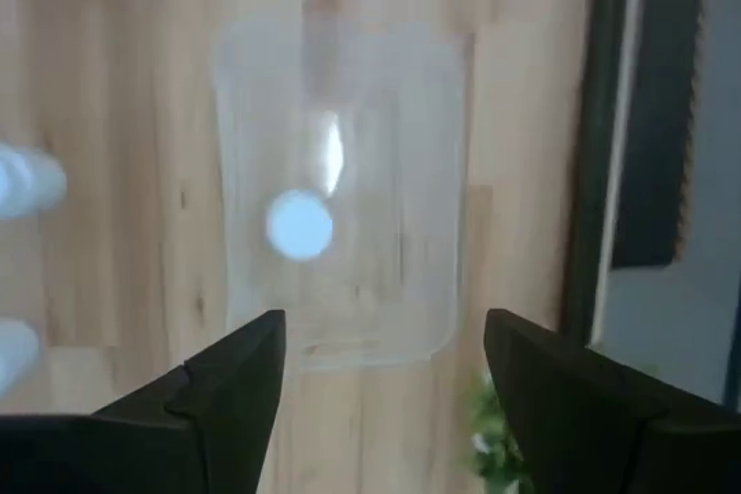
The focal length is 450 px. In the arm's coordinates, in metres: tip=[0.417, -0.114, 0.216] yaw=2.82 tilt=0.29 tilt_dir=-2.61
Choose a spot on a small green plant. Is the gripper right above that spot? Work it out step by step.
Small green plant: pixel (497, 459)
Spot straight below the gripper: (311, 245)
Error right in the picture ~ 0.108 m
Error up in the picture ~ -0.128 m
Picture right, in the arm's axes = (cos(yaw), sin(yaw)) = (cos(2.82), sin(2.82)) = (-0.949, 0.316)
Picture up, in the arm's axes = (-sin(yaw), cos(yaw)) = (-0.316, -0.949)
Move = error right * picture right + error up * picture up = 0.108 * (-0.949, 0.316) + (-0.128) * (-0.316, -0.949) = (-0.062, 0.156) m
New position = tip + move = (0.417, -0.114) + (-0.062, 0.156) = (0.355, 0.042) m
Length of the move = sqrt((-0.062)**2 + 0.156**2) = 0.168 m
Lined up (within 0.02 m)? 0.168 >= 0.02, so no
